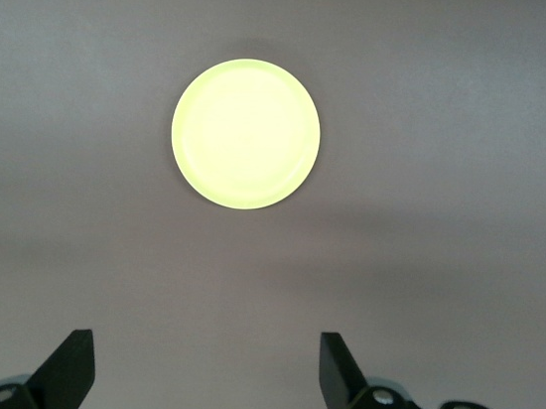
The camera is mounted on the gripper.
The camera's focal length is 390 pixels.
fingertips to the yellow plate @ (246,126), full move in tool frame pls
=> Right by 27 mm, up by 117 mm, forward by 343 mm
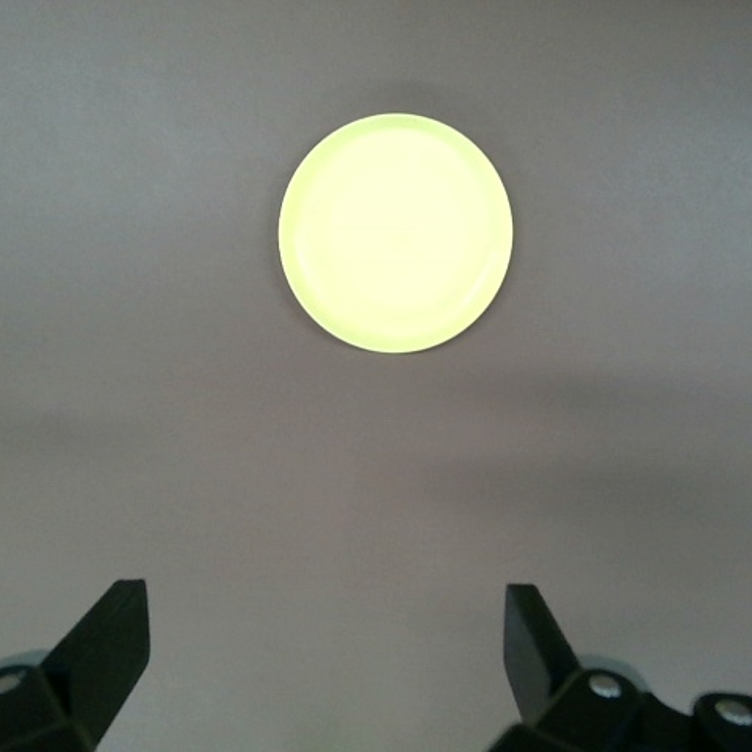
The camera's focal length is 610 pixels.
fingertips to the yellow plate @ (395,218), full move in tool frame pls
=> Right by 32 mm, up by 150 mm, forward by 347 mm
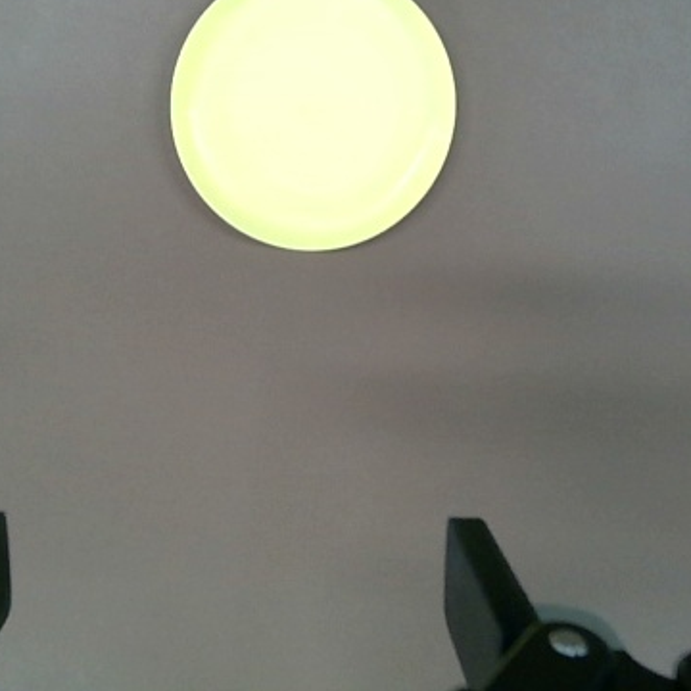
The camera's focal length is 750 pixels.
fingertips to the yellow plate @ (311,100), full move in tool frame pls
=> Right by 32 mm, up by 130 mm, forward by 348 mm
